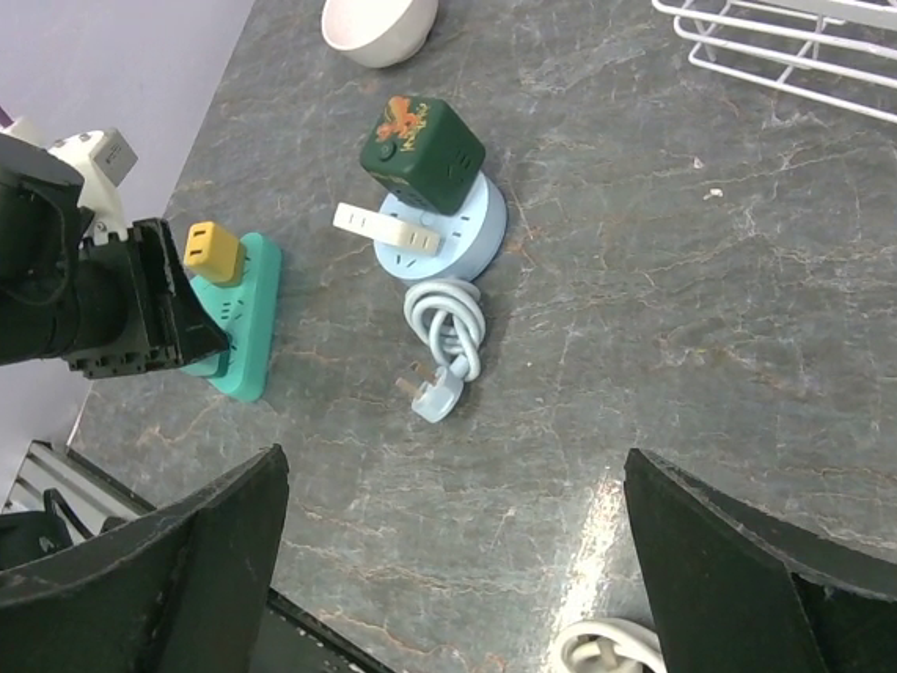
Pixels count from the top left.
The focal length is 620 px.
Q: Ranking the objects by how close they appear to the image's bottom edge, closest first, does the dark green cube at (423, 153) rank above the plug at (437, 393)?
A: No.
Q: If you pan a magnifier upward starting at the photo's bottom edge, which of the plug or the dark green cube at (423, 153) does it pass over first?
A: The plug.
